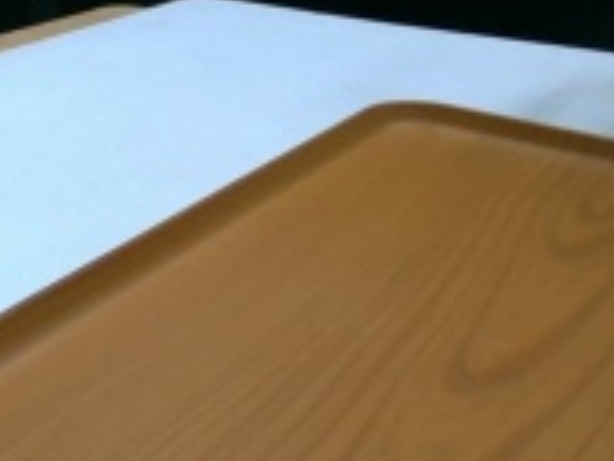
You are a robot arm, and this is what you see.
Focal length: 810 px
**distance from camera to the surface at (76, 254)? Tell me briefly.**
Approximately 0.310 metres.

**distance from camera to the surface at (57, 447)? Tell me briefly.**
Approximately 0.209 metres.

**distance from camera to the surface at (180, 124)? Tell me briefly.**
Approximately 0.446 metres.

**distance from camera to the surface at (1, 291)? Tell me briefly.**
Approximately 0.280 metres.

**distance from camera to the surface at (76, 425)? Tell me briefly.**
Approximately 0.218 metres.

**distance from camera to the surface at (76, 459)? Tell me briefly.**
Approximately 0.206 metres.

**Give me the range from the camera to the surface at (310, 459). Tell me briefly.**
It's roughly 0.217 metres from the lens.

**I need the actual distance from the surface at (76, 459) to the surface at (76, 425), not the on-screen one. Tell me briefly.**
Best guess: 0.013 metres.

